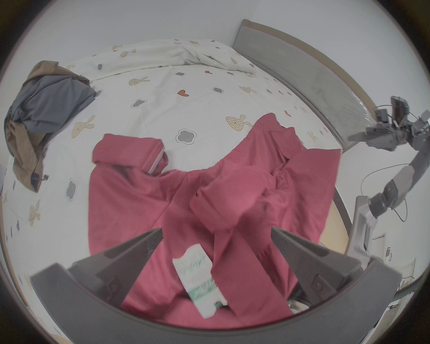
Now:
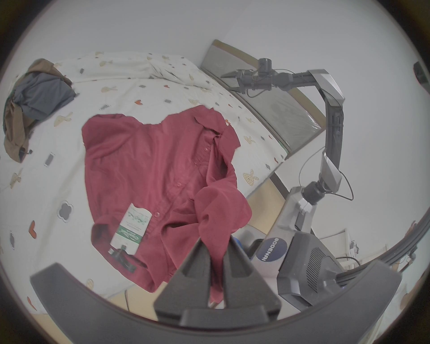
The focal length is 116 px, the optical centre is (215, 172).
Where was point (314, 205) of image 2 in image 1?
[376, 218]
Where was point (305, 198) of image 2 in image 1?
[371, 211]
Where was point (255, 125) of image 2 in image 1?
[310, 116]
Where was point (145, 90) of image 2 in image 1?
[185, 78]
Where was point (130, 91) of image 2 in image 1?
[167, 80]
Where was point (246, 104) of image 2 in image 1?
[293, 90]
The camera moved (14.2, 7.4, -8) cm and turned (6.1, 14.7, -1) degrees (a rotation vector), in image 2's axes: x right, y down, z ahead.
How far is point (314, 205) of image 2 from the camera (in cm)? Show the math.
Same point in image 1: (376, 218)
Lens distortion: too large to triangulate
Estimated depth ≈ 38.1 cm
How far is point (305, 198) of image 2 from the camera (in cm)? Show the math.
Same point in image 1: (371, 211)
Lens distortion: too large to triangulate
Estimated depth ≈ 39.3 cm
